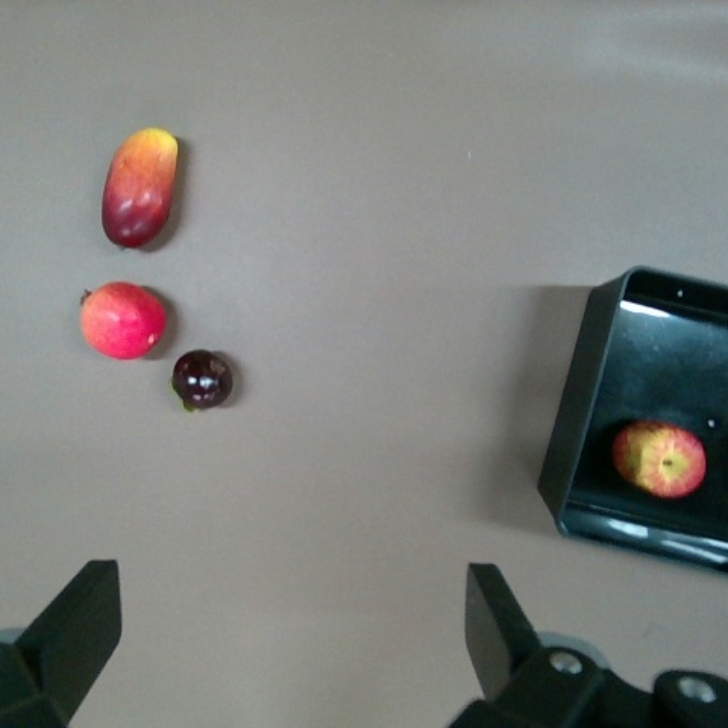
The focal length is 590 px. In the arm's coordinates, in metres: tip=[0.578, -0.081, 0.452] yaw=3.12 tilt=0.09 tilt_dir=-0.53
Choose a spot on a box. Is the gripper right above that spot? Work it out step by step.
Box: pixel (574, 455)
Spot straight below the gripper: (355, 410)
Gap right in the image: about 0.195 m
Gap up in the image: about -0.032 m
Image right, in the arm's axes = (cos(yaw), sin(yaw)) = (cos(3.12), sin(3.12)) = (-1.000, 0.022)
Image up, in the arm's axes = (-sin(yaw), cos(yaw)) = (-0.022, -1.000)
Move = gap right * image right + gap up * image up = 0.195 * (-1.000, 0.022) + (-0.032) * (-0.022, -1.000) = (-0.194, 0.036) m
Goal = tip + move = (0.578, -0.081) + (-0.194, 0.036) = (0.384, -0.045) m
Distance to move = sqrt((-0.194)^2 + 0.036^2) = 0.197 m
Lined up (within 0.02 m)? 0.197 >= 0.02, so no
